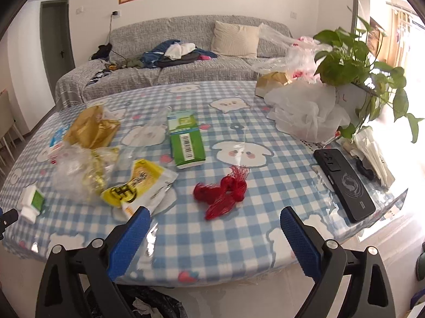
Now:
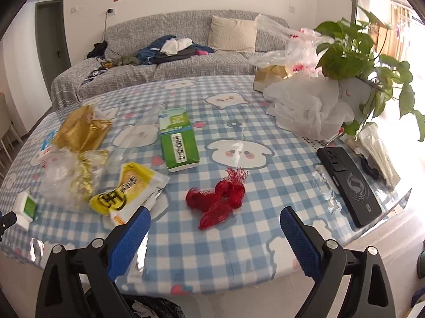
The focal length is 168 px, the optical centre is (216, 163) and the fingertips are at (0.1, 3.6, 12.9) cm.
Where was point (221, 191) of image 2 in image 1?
[226, 185]
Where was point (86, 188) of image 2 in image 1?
[98, 181]
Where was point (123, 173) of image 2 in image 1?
[134, 169]
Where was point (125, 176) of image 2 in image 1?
[136, 172]
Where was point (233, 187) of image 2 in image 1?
[236, 182]
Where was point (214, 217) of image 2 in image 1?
[218, 209]
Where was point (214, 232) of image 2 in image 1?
[219, 223]
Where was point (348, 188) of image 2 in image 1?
[343, 186]
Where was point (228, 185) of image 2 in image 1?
[232, 180]
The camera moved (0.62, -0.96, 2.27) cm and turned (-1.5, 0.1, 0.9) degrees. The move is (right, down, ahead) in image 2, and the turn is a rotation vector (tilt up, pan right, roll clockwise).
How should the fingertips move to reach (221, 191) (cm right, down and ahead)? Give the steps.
Match in image 1: (226, 185)
Lens distortion: small
With the camera's turn undone = (226, 185) rotated by (1.5, -0.1, -0.9) degrees = (226, 180)
Disparity in y = 180 - 191 = -11 px
Pixels from centre = 180 - 163 = 17 px
Depth = (focal length * move down - pixels from centre * move ahead) / disparity = (168 * (-0.96) - 17 * 2.27) / (-11) = (-161.28 - 38.59) / (-11) = -199.87 / (-11) = 18.2 cm
Right of the camera = (x - centre x) * depth / focal length = (221 - 216) * 18.2 / 168 = 0.5 cm
Down from the camera = (y - centre y) * depth / focal length = (191 - 163) * 18.2 / 168 = 3.0 cm
From the fingertips = (right, down, depth) - fingertips = (0.5, 3.0, 18.2) - (0.1, 3.6, 12.9) = (0.4, -0.6, 5.3) cm
Between the fingers? no
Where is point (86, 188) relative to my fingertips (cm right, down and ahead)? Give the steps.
Match in image 1: (98, 181)
Lens distortion: too large to triangulate
Depth by eye ≈ 17.2 cm
Right of the camera ≈ -17.6 cm
Down from the camera ≈ 3.3 cm
From the fingertips = (right, down, depth) - fingertips = (-17.6, 3.3, 17.2) - (0.1, 3.6, 12.9) = (-17.7, -0.3, 4.3) cm
Between the fingers? no
